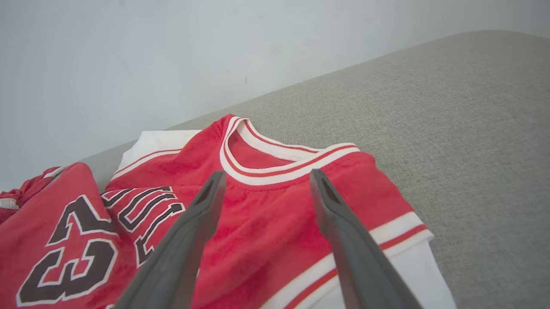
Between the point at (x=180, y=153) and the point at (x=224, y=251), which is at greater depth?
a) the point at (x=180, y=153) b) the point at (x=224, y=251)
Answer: a) the point at (x=180, y=153)
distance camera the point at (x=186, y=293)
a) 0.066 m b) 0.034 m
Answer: a) 0.066 m
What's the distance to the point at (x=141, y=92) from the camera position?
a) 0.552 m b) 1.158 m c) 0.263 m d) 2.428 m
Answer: a) 0.552 m
